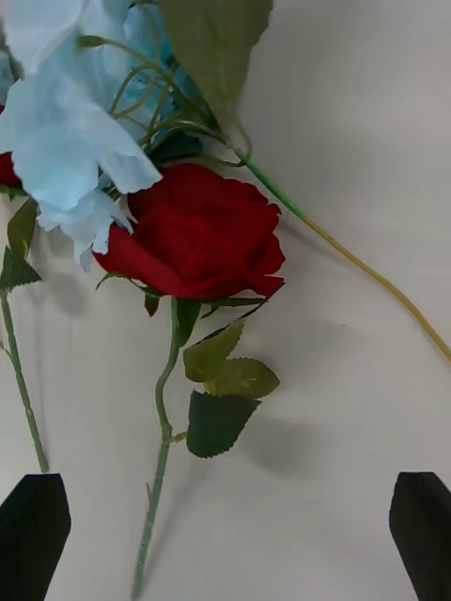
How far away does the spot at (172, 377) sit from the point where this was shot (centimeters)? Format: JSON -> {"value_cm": 25}
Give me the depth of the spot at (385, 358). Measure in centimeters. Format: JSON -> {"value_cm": 17}
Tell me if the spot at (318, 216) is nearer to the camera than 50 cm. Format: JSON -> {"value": true}
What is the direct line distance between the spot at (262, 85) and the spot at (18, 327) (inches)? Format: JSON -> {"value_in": 12}
